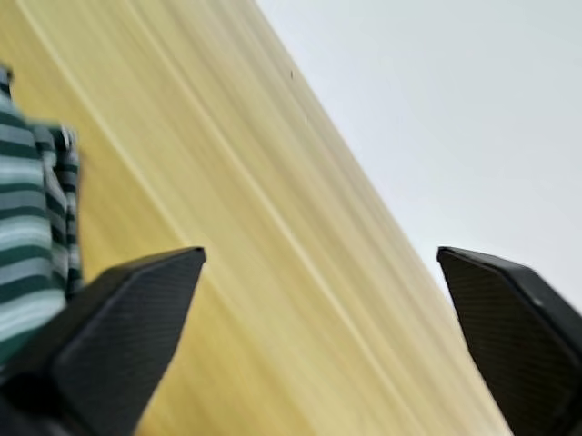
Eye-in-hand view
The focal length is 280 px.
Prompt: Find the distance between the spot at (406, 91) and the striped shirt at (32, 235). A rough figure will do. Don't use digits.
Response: Sixty-one centimetres

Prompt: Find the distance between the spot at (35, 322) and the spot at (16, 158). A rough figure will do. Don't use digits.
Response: Eleven centimetres

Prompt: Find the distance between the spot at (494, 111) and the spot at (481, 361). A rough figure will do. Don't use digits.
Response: Fifty-nine centimetres

